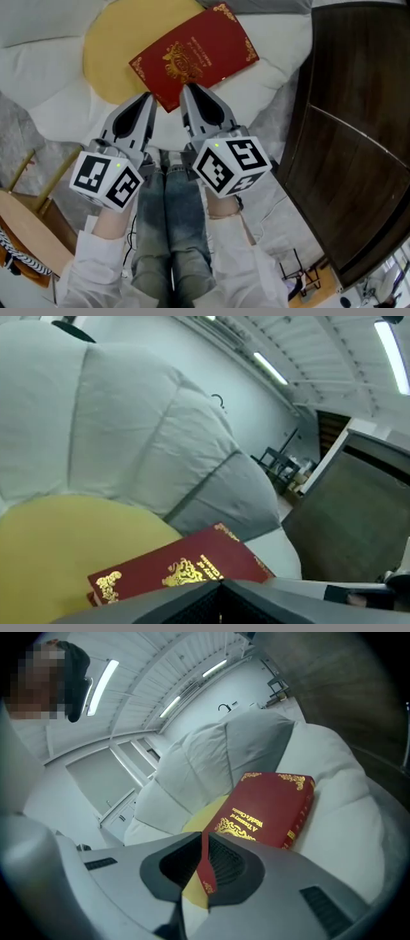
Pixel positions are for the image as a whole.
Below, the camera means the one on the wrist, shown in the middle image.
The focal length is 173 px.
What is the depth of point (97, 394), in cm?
26.6
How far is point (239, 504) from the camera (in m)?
0.422
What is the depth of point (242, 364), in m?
4.235
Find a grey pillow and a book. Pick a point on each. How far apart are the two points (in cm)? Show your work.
Grey pillow: pixel (221, 501), depth ≈ 41.6 cm
Book: pixel (188, 570), depth ≈ 22.7 cm
Gap across the image ≈ 10.0 cm
Depth gap = 41.6 - 22.7 = 18.9 cm
Total distance = sqrt(gap across the image^2 + depth gap^2) = sqrt(10.0^2 + 18.9^2) = 21.4 cm
